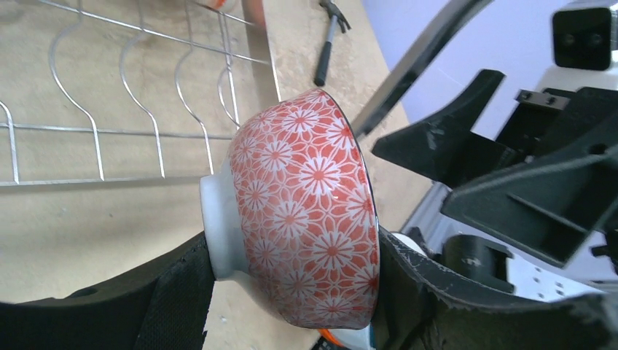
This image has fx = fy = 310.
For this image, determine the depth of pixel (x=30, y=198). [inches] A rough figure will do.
Pixel (x=30, y=198) sits about 8 inches away.
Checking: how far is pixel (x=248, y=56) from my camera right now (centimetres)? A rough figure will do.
The camera is 36 centimetres from pixel (x=248, y=56).
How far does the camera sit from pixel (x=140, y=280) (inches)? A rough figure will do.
3 inches from the camera.
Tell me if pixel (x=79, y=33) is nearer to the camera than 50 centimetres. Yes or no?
Yes
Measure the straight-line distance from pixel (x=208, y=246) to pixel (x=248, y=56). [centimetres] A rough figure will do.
I get 30 centimetres.
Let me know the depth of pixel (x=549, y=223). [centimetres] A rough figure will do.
Close to 17 centimetres.
